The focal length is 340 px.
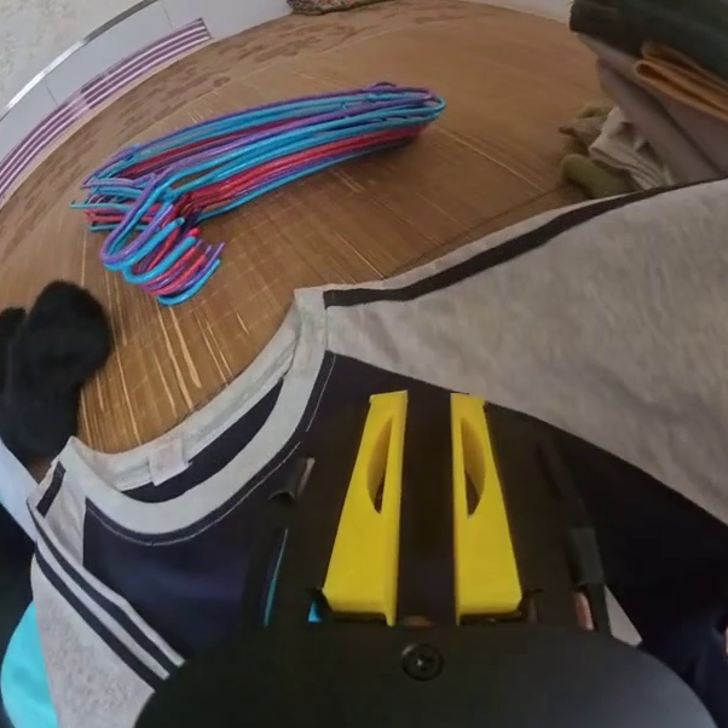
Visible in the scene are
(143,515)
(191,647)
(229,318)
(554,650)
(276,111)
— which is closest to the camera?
(554,650)

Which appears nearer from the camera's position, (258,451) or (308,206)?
(258,451)

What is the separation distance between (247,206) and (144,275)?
15.7 cm

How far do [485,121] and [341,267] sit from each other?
32.5cm

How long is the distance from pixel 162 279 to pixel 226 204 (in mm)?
132

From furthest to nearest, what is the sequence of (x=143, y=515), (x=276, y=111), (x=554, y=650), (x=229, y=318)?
(x=276, y=111) > (x=229, y=318) > (x=143, y=515) > (x=554, y=650)

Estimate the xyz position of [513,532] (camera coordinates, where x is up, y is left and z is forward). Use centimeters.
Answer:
(-3.8, -3.2, 6.5)

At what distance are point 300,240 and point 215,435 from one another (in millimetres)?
191

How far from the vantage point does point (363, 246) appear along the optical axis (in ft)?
0.978

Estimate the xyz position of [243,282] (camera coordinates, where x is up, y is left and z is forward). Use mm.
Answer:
(74, 111, 304)

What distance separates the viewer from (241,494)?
210 millimetres

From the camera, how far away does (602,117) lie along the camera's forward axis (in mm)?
290

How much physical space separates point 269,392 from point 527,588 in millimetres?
211

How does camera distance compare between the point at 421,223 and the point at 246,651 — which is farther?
the point at 421,223

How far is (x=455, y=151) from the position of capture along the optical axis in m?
0.355

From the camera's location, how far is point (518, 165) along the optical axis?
1.079 ft

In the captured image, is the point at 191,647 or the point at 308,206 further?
the point at 308,206

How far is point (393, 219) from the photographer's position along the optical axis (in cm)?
30.9

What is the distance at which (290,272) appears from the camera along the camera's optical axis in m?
0.297

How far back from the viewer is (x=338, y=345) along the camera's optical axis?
9.47 inches

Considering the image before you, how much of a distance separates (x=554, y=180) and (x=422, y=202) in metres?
0.156

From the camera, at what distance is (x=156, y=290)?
0.934ft

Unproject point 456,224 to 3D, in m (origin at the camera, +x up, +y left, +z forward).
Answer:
(0.131, -0.081, 0.294)
